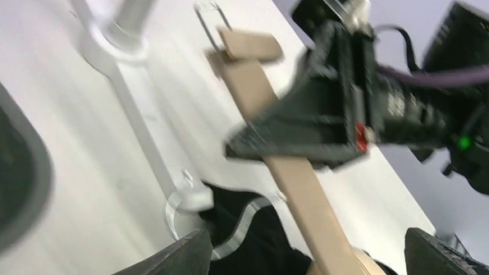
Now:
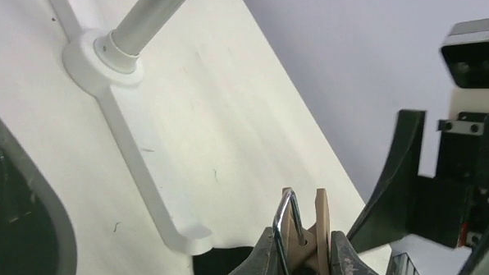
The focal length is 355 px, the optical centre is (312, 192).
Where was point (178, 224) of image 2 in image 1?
[176, 181]
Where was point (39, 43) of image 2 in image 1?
[59, 33]
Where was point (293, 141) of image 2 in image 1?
hidden
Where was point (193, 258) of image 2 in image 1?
[196, 216]
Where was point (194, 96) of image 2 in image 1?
[208, 77]
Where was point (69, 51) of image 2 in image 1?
[82, 37]
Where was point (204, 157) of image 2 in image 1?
[215, 129]
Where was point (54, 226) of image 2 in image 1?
[33, 158]
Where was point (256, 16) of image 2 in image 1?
[283, 9]
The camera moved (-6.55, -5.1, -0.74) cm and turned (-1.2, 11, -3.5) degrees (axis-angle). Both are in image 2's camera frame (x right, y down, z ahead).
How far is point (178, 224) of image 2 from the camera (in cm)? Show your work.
Same point in image 1: (176, 181)
Lens distortion: small
Without the rotation = (176, 181) rotated by (1.2, -11, 3.5) degrees = (92, 161)
Shift in x = 92 - 178 = -86 px
Pixels from centre = 92 - 312 = -220 px
Depth = (focal length * move right - pixels from centre * move ahead) / shift = (355 * (-6.55) - (-220) * (-0.74)) / (-86) = (-2325.25 - 162.8) / (-86) = -2488.05 / (-86) = 28.9 cm
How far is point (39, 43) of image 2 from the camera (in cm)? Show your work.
Same point in image 1: (59, 33)
Lens distortion: small
Without the rotation = (59, 33) rotated by (1.2, -11, 3.5) degrees = (-52, -26)
Shift in x = -52 - 39 = -91 px
Pixels from centre = -52 - 312 = -364 px
Depth = (focal length * move right - pixels from centre * move ahead) / shift = (355 * (-6.55) - (-364) * (-0.74)) / (-91) = (-2325.25 - 269.36) / (-91) = -2594.61 / (-91) = 28.5 cm
